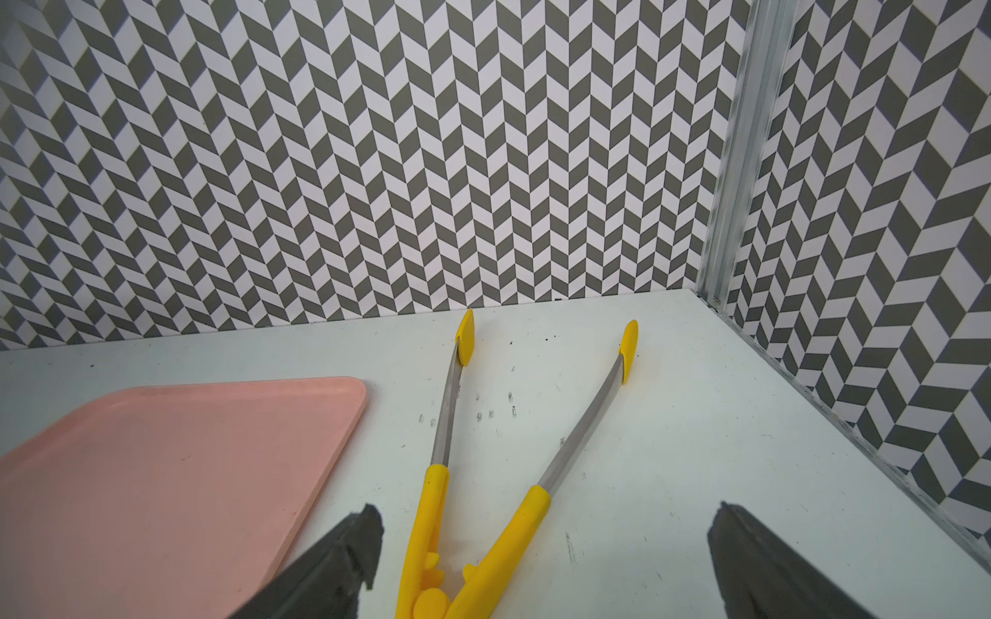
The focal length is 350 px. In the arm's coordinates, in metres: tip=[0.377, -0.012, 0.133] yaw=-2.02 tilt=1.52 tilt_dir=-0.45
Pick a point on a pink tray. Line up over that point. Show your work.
Pink tray: at (156, 499)
Going straight down, the gripper lands: below the picture
Error right in the picture ≈ -0.270 m
Error up in the picture ≈ 0.101 m
Picture right, in the arm's axes = (cos(yaw), sin(yaw)) = (cos(-2.02), sin(-2.02)) = (-0.434, -0.901)
Picture up, in the arm's axes = (-sin(yaw), cos(yaw)) = (0.901, -0.434)
Move = error right * picture right + error up * picture up = -0.270 * (-0.434, -0.901) + 0.101 * (0.901, -0.434) = (0.208, 0.199) m
Goal = tip + move = (0.377, -0.012) + (0.208, 0.199) = (0.585, 0.187) m
Length of the move = sqrt(0.208^2 + 0.199^2) = 0.288 m
Already lined up (within 0.02 m)? 0.288 >= 0.02, so no
